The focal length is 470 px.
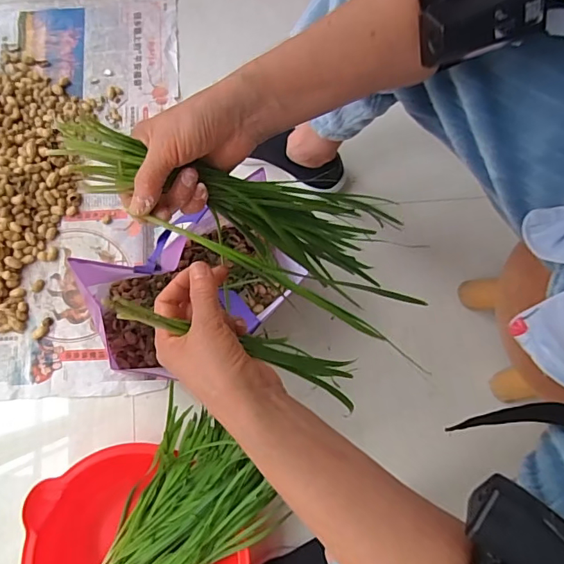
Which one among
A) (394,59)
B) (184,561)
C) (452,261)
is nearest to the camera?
(394,59)

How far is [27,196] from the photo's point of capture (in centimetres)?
72.6

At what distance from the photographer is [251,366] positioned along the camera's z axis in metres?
0.31

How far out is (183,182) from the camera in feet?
1.10

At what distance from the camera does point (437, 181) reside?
872mm

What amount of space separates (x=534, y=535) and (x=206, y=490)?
1.501 ft

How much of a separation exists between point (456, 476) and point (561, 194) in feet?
1.46

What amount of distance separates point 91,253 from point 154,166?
49.8 cm

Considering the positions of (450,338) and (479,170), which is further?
(450,338)

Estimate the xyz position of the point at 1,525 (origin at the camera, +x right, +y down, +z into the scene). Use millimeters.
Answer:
(-441, 379, 674)

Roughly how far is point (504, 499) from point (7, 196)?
0.77 meters

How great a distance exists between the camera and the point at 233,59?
2.941 feet

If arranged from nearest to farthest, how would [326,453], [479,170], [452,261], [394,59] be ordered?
[326,453], [394,59], [479,170], [452,261]

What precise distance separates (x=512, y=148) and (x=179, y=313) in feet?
1.06

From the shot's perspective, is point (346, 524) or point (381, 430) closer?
point (346, 524)

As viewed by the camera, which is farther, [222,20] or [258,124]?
[222,20]

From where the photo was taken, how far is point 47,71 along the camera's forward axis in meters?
0.80

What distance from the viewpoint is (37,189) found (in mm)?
733

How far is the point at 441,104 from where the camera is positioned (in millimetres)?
442

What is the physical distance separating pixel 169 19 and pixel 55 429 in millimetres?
775

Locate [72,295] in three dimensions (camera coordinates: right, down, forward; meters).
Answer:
(-0.361, 0.022, 0.741)

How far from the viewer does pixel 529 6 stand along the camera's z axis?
30.2 cm

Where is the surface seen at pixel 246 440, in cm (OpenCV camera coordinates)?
(-2.5, 9.6, 28.9)
